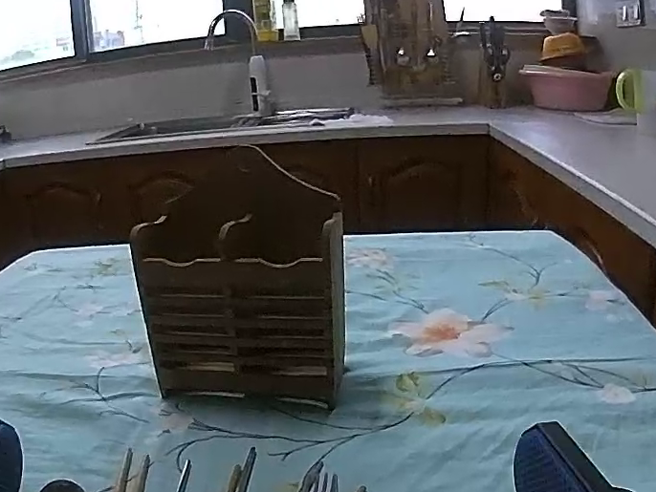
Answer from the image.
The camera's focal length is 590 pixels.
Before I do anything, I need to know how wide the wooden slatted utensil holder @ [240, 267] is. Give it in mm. 149 mm
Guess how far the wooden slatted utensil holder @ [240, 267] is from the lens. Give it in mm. 403 mm
